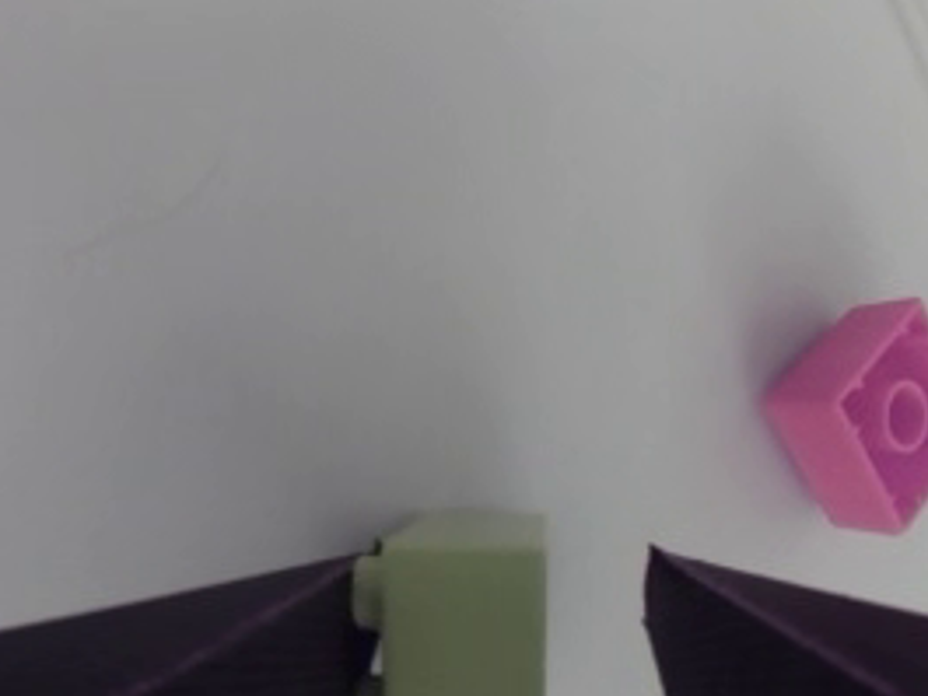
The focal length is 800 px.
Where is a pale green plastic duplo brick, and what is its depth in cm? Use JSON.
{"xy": [453, 582], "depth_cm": 8.7}
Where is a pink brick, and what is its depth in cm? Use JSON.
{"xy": [873, 417], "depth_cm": 13.2}
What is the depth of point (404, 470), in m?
0.119
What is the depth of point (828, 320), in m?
0.153
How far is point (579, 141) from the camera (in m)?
0.133
